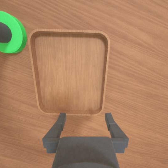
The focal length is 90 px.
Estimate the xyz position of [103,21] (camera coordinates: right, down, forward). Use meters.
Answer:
(0.048, -0.153, 0.225)

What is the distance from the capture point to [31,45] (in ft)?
0.75

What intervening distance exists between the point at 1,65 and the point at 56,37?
0.18 m

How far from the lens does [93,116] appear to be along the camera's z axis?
1.017 feet

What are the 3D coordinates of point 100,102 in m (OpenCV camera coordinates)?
(0.052, 0.058, 0.290)

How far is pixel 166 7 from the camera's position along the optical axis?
0.697 feet

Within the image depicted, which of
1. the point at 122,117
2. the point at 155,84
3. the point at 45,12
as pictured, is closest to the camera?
the point at 45,12

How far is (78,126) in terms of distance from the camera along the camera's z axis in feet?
1.07

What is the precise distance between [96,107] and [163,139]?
28.3cm

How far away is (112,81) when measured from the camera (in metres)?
0.27

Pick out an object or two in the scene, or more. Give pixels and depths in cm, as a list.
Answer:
- tray (69, 70): 26.1 cm

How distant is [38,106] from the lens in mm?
276

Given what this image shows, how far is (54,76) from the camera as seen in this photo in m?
0.27

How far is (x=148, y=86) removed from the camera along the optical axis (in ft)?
0.90

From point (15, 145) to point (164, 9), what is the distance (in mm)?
628

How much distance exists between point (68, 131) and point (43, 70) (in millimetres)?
228

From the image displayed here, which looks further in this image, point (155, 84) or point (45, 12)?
point (155, 84)
